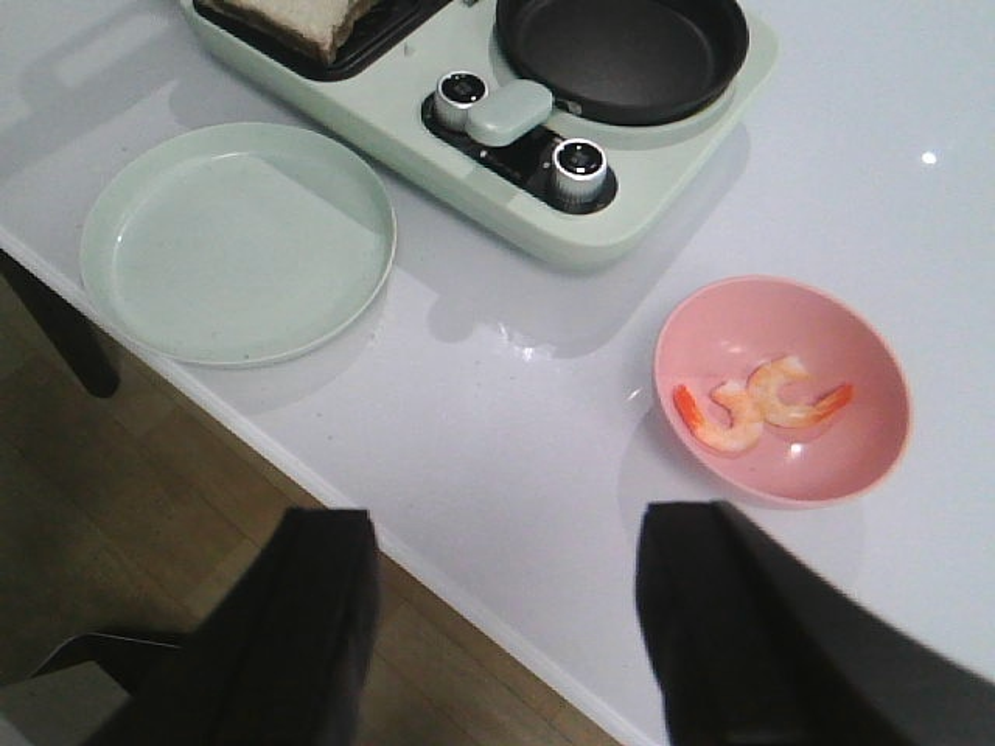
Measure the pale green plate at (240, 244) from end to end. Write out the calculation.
Physical size: about 18.1 cm
Opposite edges: (83, 244), (394, 244)
Size in pixels = 394 - 83 = 311 px
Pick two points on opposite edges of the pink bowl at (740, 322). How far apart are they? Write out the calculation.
Physical size: about 11.6 cm
Opposite edges: (731, 482), (833, 299)
Size in pixels = sqrt((833 - 731)^2 + (482 - 299)^2) = 210 px
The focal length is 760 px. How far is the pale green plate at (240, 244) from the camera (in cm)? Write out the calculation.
Distance from the camera = focal length * physical size / size in pixels = 760 * 18.1 / 311 = 44.2 cm
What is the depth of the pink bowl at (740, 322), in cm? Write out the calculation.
Distance from the camera = focal length * physical size / size in pixels = 760 * 11.6 / 210 = 42.0 cm
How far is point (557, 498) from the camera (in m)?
0.421
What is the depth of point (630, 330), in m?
0.476
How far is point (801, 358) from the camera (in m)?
0.444
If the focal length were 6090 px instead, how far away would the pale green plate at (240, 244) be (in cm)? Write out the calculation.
Distance from the camera = focal length * physical size / size in pixels = 6090 * 18.1 / 311 = 354.4 cm
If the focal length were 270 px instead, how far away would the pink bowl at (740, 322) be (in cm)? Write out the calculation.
Distance from the camera = focal length * physical size / size in pixels = 270 * 11.6 / 210 = 14.9 cm
